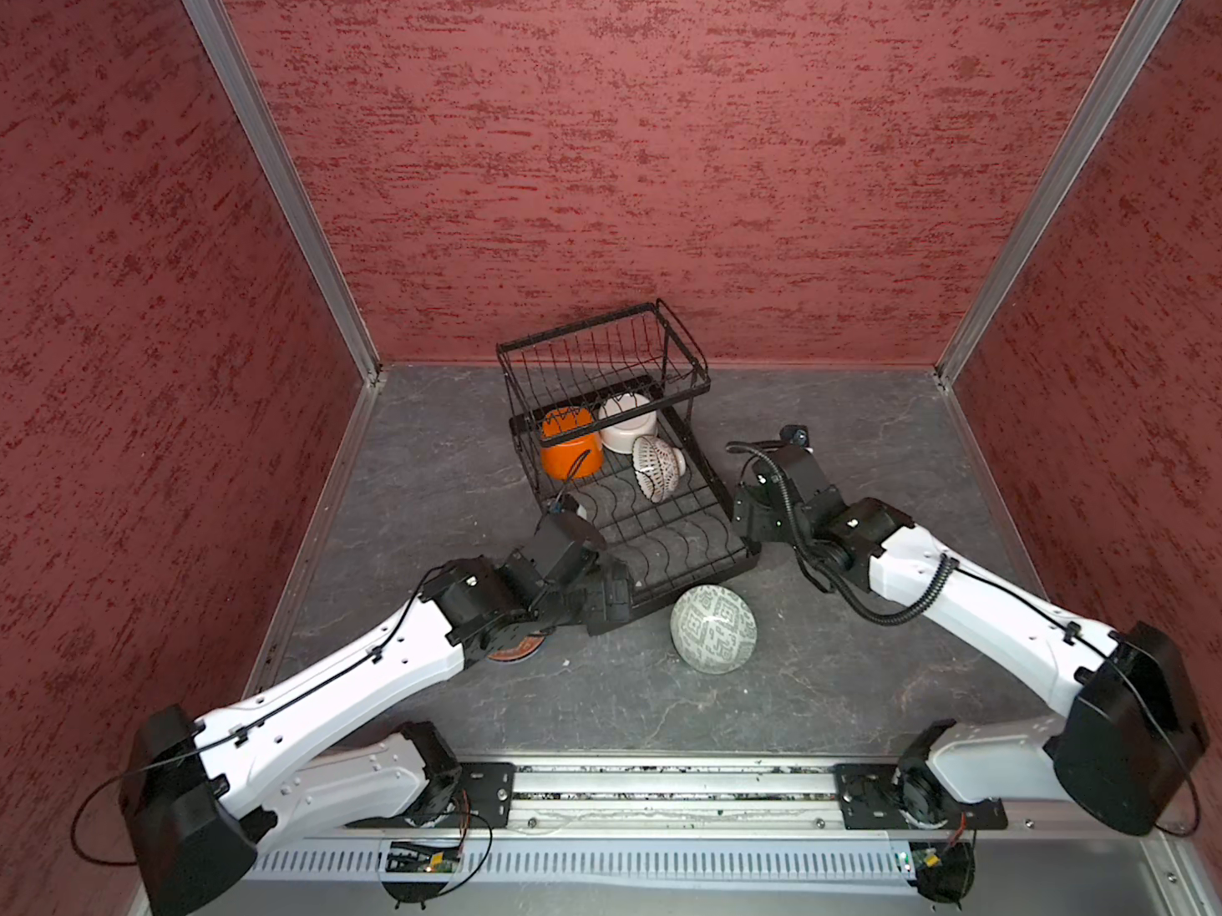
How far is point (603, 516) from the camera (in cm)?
101.4
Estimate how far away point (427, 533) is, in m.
0.99
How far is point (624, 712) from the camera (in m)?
0.82
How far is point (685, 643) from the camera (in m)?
0.84
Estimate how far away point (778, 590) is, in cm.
94.0
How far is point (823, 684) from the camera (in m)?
0.85
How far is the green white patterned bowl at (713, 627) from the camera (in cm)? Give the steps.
Real span ≈ 11.8 cm
Endpoints: (683, 657), (743, 597)
Span in pixels = √((743 − 683)² + (657 − 597)²) = 85 px
Focal length ≈ 600 px
Depth = focal length × real span / span in pixels = 600 × 11.8 / 85 = 83.3 cm
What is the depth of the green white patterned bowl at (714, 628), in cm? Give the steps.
Real span ≈ 12.2 cm
Endpoints: (681, 595), (746, 661)
Span in pixels = √((746 − 681)² + (661 − 595)²) = 93 px
Depth = focal length × real span / span in pixels = 600 × 12.2 / 93 = 78.7 cm
